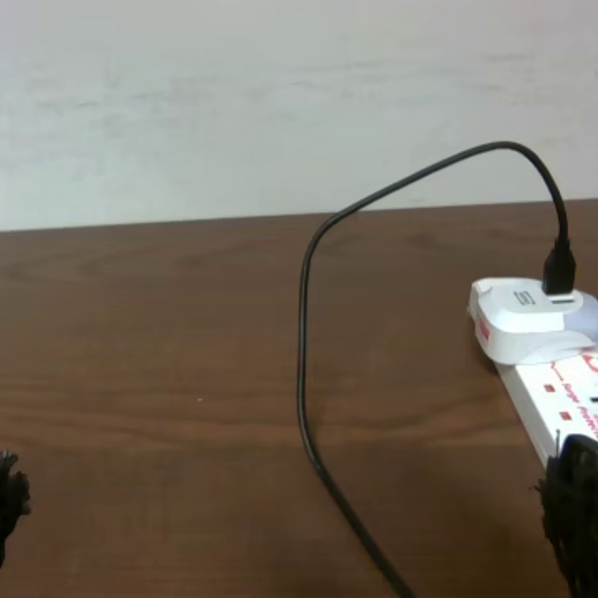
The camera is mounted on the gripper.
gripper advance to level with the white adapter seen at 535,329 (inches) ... 8.3
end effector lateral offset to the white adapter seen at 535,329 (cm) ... 15.6 to the right
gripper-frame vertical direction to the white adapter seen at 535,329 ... down
